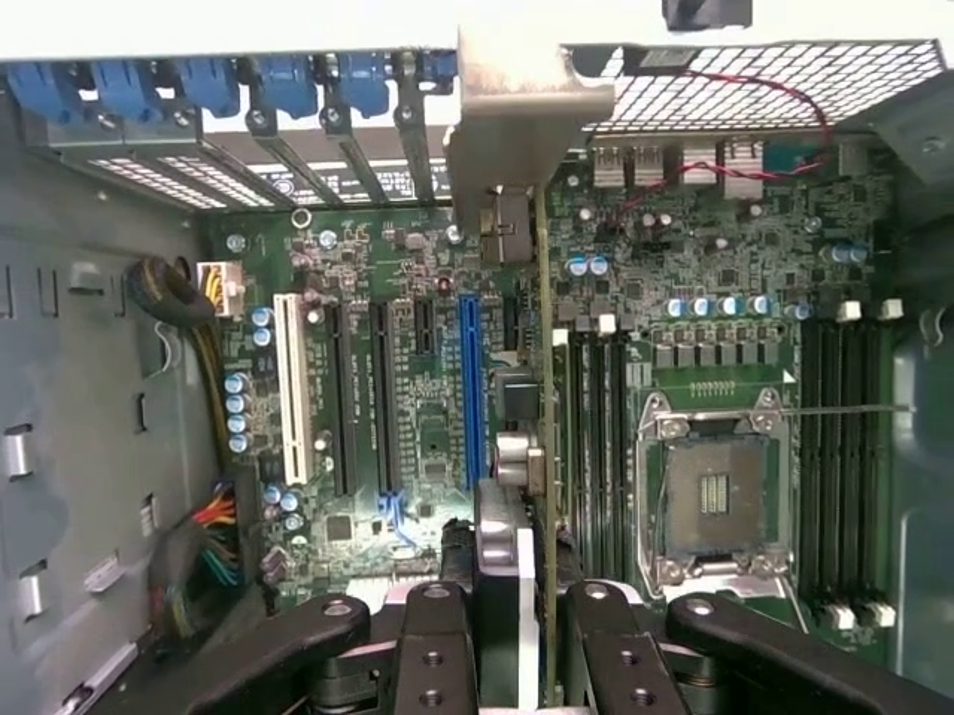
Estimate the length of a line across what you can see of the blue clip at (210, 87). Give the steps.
True span ≈ 1.4 cm
Opposite edges: (182, 87), (239, 87)
Span in pixels = 239 − 182 = 57 px
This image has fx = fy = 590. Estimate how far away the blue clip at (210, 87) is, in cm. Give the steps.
Distance from the camera = focal length × true span ÷ span in pixels = 590 × 1.4 ÷ 57 = 14.5 cm
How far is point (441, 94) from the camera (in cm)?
16.0
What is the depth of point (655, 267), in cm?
27.6
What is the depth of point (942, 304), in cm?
25.5
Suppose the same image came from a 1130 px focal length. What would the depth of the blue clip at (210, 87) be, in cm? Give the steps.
Distance from the camera = focal length × true span ÷ span in pixels = 1130 × 1.4 ÷ 57 = 27.8 cm
